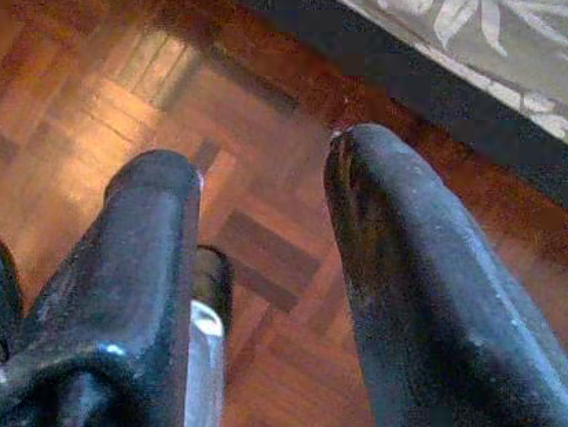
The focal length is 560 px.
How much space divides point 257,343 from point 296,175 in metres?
0.21

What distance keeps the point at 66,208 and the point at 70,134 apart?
0.296ft

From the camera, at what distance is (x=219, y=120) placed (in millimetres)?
665

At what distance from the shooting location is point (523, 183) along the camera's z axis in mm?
703

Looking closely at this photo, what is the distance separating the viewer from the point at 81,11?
0.65 meters

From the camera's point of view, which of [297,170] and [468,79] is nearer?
[468,79]

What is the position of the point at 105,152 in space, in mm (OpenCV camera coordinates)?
(-218, -74, 654)

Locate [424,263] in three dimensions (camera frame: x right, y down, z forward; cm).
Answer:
(1.6, 0.6, 6.3)

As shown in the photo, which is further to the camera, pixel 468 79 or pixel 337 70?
pixel 337 70

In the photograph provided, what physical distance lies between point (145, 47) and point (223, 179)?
18.5 cm

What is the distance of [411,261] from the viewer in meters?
0.07

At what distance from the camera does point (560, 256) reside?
2.337 feet

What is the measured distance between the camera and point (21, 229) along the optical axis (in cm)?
64.7

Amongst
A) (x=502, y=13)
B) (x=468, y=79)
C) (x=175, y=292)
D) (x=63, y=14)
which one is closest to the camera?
(x=175, y=292)

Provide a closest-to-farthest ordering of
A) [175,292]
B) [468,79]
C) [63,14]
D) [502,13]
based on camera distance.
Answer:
1. [175,292]
2. [502,13]
3. [468,79]
4. [63,14]

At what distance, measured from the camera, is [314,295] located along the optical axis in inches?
26.92

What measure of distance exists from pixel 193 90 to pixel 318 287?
0.28m

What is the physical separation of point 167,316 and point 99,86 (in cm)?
65.0

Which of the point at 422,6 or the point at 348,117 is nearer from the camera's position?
the point at 422,6

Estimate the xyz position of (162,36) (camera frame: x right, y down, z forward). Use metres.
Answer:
(-0.147, -0.213, 0.656)

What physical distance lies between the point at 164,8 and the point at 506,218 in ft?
1.62

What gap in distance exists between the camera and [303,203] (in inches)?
26.68

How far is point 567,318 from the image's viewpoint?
717mm
